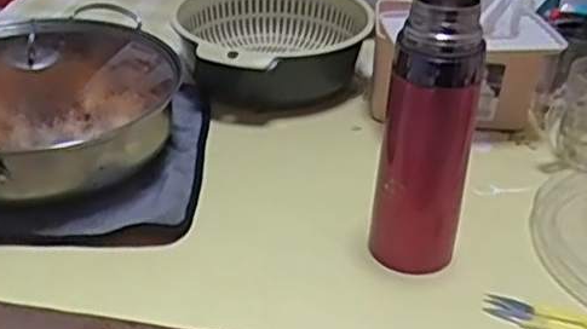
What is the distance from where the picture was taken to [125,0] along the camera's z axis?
112.6cm

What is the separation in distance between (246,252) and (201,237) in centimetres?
4.0

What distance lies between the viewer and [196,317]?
0.575 meters

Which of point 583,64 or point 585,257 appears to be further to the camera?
point 583,64

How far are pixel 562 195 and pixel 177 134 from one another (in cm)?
36.8

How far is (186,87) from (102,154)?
0.759ft

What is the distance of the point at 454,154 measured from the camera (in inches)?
23.64

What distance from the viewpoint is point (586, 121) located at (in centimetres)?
74.6

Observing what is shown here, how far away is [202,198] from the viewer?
690 mm

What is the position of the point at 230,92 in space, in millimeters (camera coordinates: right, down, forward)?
(-68, -78, 847)

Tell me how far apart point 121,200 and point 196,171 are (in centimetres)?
8.1

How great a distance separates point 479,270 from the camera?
2.045ft

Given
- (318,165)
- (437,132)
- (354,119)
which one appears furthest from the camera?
(354,119)

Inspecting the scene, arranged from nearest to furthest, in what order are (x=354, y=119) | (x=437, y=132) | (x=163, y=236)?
(x=437, y=132), (x=163, y=236), (x=354, y=119)

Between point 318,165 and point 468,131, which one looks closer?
point 468,131

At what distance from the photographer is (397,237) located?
0.622m

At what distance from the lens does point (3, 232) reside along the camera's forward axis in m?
0.643

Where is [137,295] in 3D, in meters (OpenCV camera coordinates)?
(-0.118, 0.099, 0.590)

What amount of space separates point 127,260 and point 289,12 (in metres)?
0.468

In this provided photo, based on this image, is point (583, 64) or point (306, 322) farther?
point (583, 64)

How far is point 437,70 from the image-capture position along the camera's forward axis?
1.770ft

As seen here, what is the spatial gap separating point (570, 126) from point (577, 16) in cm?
15.4

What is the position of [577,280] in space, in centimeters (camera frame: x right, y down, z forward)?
(21.8, 8.9, 61.4)
